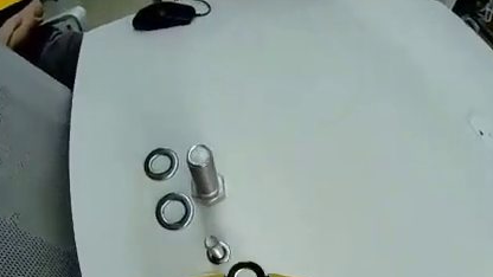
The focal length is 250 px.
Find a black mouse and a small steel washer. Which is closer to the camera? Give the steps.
Black mouse: pixel (162, 14), depth ≈ 35.0 cm
Small steel washer: pixel (173, 198), depth ≈ 23.3 cm
Depths: 23.3 < 35.0
Answer: small steel washer
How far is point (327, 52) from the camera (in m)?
0.335
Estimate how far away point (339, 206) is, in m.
0.229
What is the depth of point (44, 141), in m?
0.251
